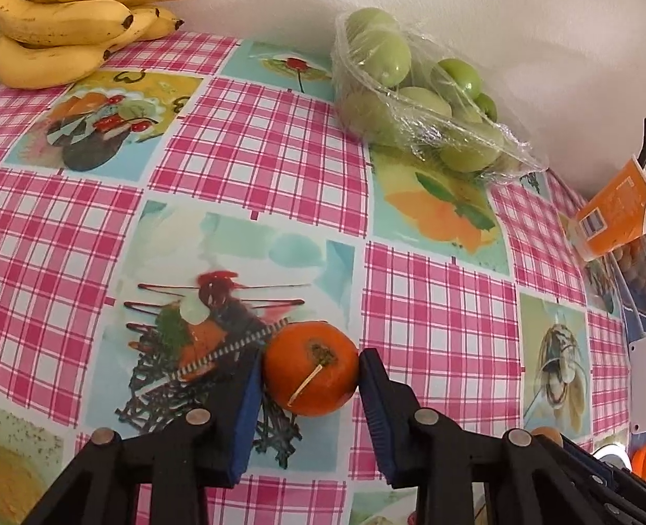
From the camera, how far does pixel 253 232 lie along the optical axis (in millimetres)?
158

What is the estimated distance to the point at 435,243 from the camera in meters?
0.19

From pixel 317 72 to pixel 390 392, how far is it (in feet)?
0.86

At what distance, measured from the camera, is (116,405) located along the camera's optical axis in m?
0.10

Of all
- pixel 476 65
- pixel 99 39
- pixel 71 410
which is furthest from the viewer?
pixel 476 65

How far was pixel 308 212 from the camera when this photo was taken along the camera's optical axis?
6.78 inches

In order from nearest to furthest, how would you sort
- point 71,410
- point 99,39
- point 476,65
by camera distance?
point 71,410, point 99,39, point 476,65

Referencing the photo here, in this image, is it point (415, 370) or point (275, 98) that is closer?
point (415, 370)

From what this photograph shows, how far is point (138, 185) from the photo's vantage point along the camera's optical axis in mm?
148

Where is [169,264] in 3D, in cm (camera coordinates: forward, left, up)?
(13.8, 7.2, -0.1)

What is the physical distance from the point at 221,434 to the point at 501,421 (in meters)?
0.17

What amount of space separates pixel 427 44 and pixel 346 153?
0.13 meters

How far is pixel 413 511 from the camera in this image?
0.12 metres

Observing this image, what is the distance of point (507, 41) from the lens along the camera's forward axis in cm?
22.5

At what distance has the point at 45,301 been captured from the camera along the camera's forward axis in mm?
108

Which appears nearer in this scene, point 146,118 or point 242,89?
point 146,118

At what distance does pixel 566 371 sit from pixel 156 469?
0.27 meters

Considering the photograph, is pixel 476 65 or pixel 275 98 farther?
pixel 476 65

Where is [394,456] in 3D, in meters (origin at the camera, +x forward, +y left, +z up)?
(0.067, -0.018, -0.047)

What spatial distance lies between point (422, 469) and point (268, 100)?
0.23 meters

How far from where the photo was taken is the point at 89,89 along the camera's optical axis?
0.556 feet

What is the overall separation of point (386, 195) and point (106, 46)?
9.56 inches

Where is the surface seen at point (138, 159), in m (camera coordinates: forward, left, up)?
(0.154, 0.104, 0.060)
